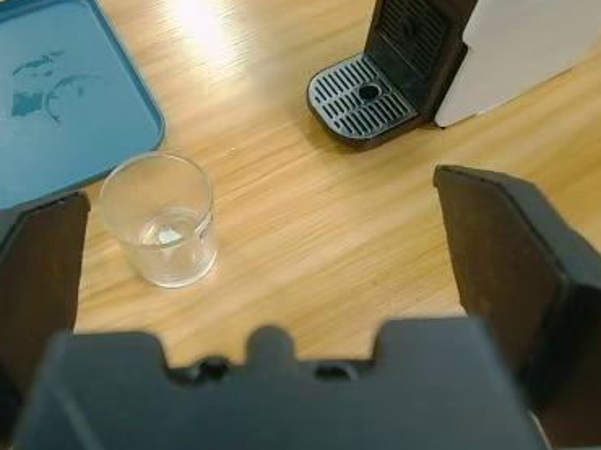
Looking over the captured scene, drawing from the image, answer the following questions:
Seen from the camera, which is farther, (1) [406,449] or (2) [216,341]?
(2) [216,341]

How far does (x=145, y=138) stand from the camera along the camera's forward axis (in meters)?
0.417

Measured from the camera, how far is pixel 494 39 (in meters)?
0.361

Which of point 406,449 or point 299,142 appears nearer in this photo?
point 406,449

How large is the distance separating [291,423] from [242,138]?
39.5cm

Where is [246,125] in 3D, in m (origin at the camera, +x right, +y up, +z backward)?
(-0.049, 0.090, -0.435)

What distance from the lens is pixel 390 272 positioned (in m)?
0.384

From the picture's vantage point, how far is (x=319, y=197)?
408 mm

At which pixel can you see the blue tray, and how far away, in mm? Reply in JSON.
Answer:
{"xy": [36, 93], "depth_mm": 428}

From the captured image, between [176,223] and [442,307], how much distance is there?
0.218m

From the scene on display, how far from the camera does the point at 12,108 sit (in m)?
0.419

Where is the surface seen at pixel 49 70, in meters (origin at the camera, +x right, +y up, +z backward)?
(-0.238, 0.147, -0.440)

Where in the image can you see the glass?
[156, 218]

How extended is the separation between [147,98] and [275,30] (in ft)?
0.501

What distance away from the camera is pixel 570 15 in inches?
15.50

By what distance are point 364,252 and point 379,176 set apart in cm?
7.4

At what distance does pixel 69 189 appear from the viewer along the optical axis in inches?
15.09

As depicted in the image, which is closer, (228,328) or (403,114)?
(228,328)

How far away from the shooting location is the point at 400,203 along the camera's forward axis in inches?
16.24
